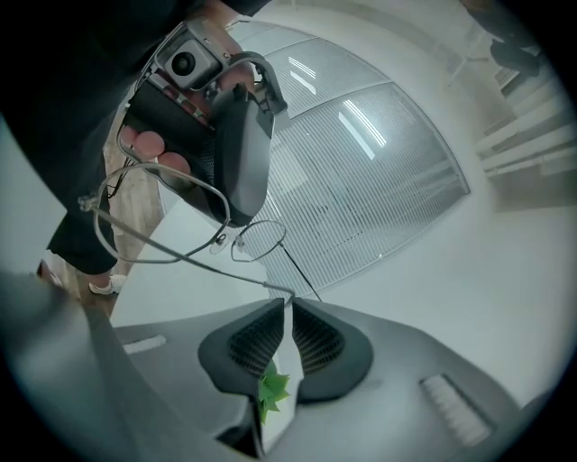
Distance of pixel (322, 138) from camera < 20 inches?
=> No
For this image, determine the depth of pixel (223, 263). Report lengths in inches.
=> About 20.1 inches
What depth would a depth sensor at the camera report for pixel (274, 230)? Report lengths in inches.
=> About 30.6 inches
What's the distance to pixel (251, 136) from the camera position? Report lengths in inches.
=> About 3.5 inches
